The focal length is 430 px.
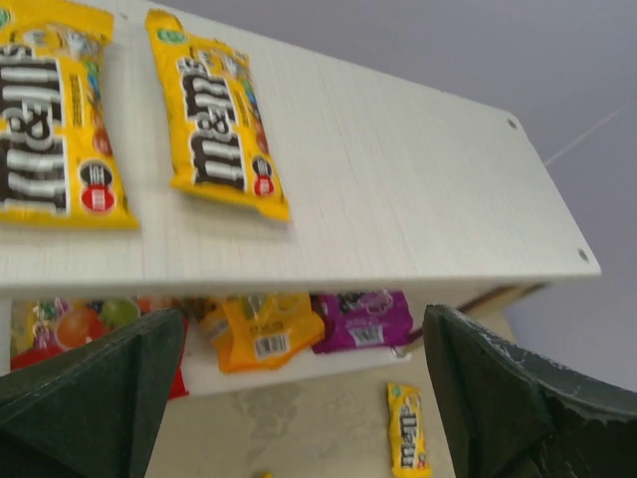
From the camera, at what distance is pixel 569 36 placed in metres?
0.540

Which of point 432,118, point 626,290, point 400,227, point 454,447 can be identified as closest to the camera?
point 454,447

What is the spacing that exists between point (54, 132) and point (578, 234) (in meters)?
0.427

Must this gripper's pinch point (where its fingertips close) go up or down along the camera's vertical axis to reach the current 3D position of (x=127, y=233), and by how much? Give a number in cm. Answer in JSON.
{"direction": "up", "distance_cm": 2.9}

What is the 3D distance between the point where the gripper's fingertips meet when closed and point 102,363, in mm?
68

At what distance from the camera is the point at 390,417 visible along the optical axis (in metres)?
0.598

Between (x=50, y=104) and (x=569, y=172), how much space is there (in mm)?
827

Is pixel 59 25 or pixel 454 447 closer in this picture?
pixel 454 447

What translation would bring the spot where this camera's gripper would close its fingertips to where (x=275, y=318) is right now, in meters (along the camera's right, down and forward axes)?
(-0.042, 0.061, 0.323)

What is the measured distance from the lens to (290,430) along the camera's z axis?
0.533m

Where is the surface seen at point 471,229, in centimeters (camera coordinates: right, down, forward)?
(11.6, -0.7, 32.2)

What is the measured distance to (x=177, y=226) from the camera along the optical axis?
0.204 meters

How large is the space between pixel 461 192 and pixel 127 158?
0.803 feet

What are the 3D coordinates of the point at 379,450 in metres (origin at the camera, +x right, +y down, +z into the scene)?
(0.084, 0.289, 0.577)

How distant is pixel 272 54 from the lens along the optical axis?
1.020ft

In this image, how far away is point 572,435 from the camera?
0.063 meters

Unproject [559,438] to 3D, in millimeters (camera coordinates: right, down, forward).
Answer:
(39, 32, 67)

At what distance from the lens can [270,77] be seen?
29.6cm

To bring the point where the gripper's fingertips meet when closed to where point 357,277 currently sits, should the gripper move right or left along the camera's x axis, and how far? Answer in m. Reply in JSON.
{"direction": "right", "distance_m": 0.028}

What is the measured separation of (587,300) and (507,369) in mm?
784

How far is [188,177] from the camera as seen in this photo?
0.197 m

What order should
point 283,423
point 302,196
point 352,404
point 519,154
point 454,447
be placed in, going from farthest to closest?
point 352,404, point 283,423, point 519,154, point 302,196, point 454,447

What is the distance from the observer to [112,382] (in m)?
0.100

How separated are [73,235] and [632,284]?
79.4 cm

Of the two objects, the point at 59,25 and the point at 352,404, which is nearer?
the point at 59,25

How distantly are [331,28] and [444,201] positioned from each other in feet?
0.814

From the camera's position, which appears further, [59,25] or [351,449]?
[351,449]
